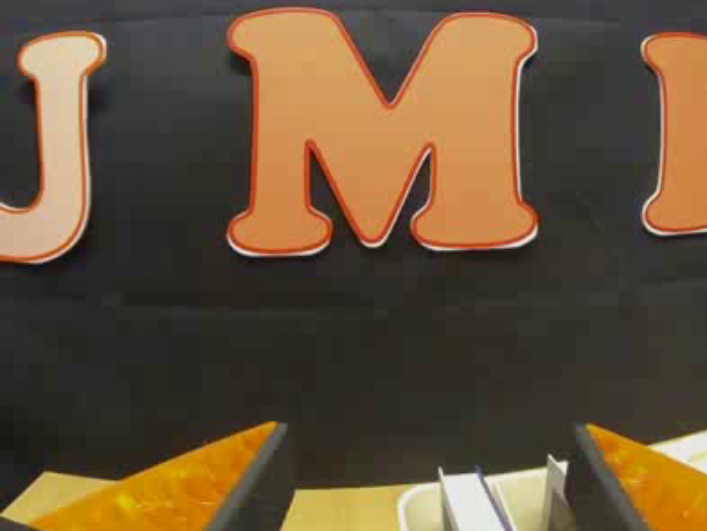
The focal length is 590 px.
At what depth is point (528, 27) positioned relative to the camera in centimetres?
63.8

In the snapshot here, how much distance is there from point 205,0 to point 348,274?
439mm

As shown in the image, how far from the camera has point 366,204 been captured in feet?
2.22

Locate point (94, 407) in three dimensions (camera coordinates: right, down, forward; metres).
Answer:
(-0.373, 0.240, 0.747)

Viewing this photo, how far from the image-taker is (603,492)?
0.371ft

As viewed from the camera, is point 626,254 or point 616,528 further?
point 626,254

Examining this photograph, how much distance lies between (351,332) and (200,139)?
327mm

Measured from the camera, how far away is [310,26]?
0.65 meters

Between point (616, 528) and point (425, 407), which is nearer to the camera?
point (616, 528)

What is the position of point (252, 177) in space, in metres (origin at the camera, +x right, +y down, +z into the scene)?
(-0.123, -0.117, 0.676)

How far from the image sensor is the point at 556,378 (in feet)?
2.38

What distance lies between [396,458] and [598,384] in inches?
11.76

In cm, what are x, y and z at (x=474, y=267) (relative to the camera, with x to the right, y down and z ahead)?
(14.8, 0.4, 69.8)

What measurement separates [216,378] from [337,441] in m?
0.18

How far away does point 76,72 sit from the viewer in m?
0.66

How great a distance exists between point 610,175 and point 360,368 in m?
0.43

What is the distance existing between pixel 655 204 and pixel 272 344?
54.8 centimetres

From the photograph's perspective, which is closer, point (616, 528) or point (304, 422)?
point (616, 528)

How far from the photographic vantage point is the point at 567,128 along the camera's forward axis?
67.5cm

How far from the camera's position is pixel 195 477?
124mm

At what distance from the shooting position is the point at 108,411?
2.447 feet
